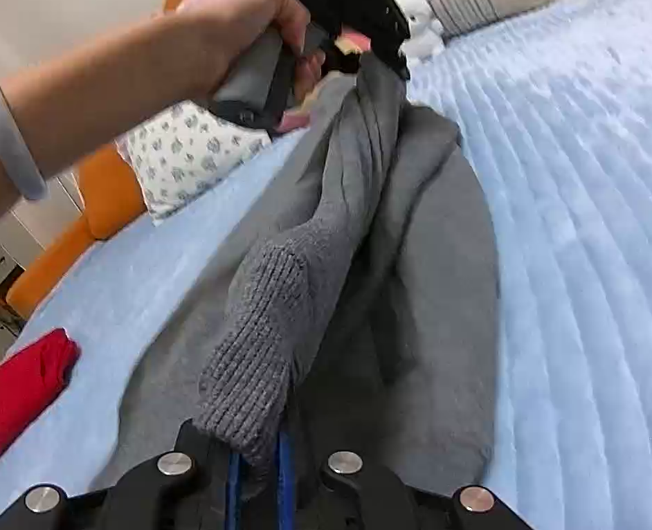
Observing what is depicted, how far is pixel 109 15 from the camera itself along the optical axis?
1.23m

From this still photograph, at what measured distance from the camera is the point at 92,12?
122.6cm

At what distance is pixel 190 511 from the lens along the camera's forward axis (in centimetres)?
7.0

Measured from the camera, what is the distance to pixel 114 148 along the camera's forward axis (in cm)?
119.7

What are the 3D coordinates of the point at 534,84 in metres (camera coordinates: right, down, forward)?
(0.254, -0.211, 0.429)

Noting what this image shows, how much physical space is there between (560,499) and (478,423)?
0.173 feet

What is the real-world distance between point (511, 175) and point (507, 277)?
119 mm

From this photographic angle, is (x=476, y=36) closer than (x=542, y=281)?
No

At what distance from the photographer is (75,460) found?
0.36 metres

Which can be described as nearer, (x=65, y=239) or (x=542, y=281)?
(x=542, y=281)

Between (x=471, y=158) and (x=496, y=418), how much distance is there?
10.46 inches

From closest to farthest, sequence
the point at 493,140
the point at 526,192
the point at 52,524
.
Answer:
the point at 52,524 → the point at 526,192 → the point at 493,140

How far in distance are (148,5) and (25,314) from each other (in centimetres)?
115.1

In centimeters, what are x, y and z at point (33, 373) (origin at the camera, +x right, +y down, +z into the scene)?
(-43.9, 16.8, 52.0)

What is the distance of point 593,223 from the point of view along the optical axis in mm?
243

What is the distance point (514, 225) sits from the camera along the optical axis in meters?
0.28

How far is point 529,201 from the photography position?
289mm

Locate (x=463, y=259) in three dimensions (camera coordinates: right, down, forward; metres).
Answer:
(0.083, -0.003, 0.248)

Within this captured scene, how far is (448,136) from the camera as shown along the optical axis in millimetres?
360

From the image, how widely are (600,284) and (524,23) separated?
0.66 m

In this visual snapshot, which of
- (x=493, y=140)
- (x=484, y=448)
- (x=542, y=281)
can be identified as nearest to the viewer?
(x=484, y=448)

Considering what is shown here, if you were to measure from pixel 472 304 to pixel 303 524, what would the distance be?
0.580ft

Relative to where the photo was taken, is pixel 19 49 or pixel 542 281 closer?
pixel 542 281
